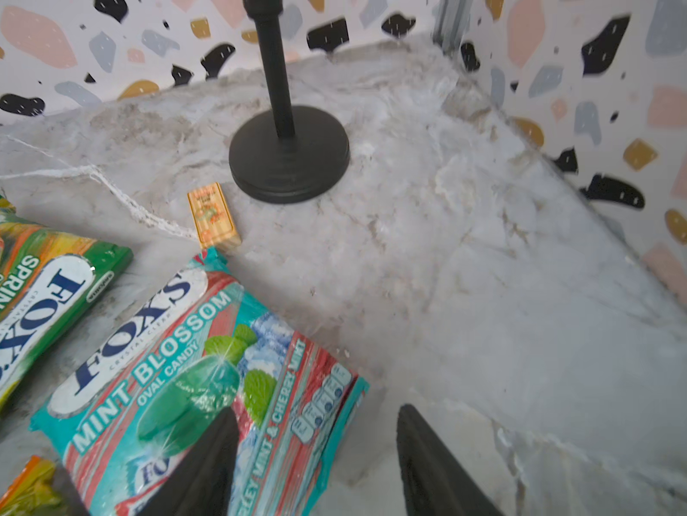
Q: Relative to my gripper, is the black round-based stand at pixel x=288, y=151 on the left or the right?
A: left
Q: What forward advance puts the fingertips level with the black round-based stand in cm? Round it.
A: 20 cm
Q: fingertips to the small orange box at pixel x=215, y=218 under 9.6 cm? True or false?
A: false
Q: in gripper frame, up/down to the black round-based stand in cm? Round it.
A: 5 cm up
